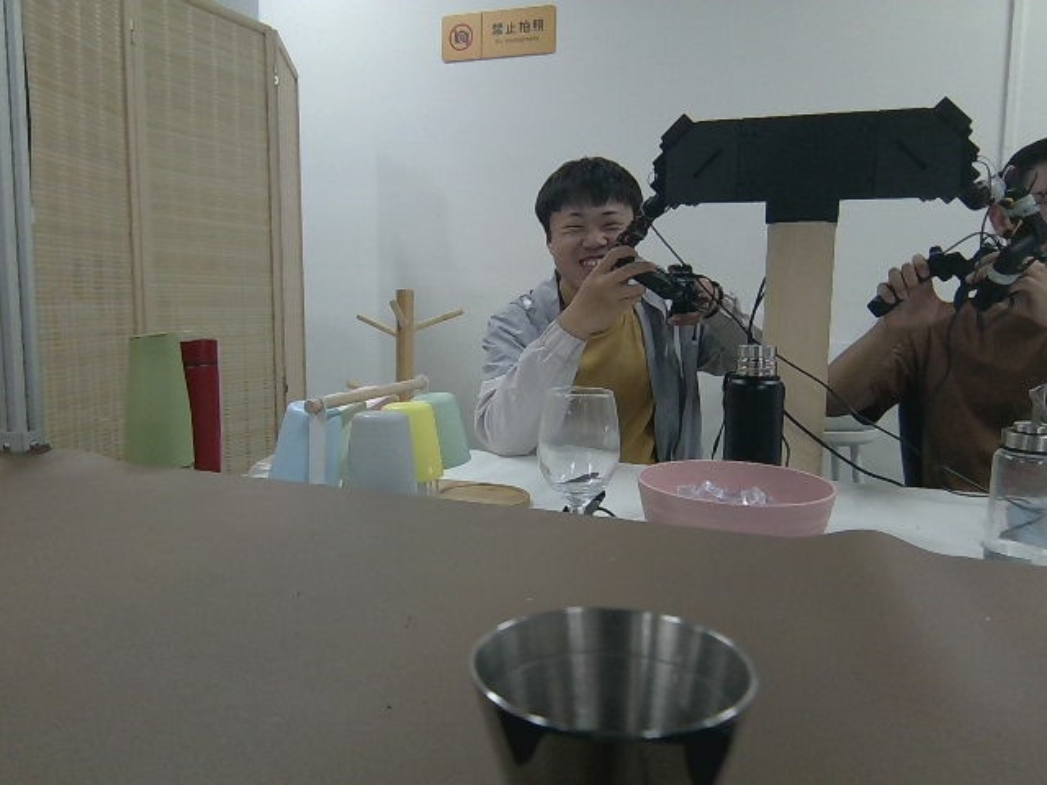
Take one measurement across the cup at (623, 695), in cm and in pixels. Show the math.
Real size ≈ 4.3 cm
Edges: (481, 695), (753, 695)
Apparent size = 753 - 481 = 272 px
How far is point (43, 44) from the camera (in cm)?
132.7
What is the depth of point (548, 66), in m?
2.51
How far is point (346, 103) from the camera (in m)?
2.73
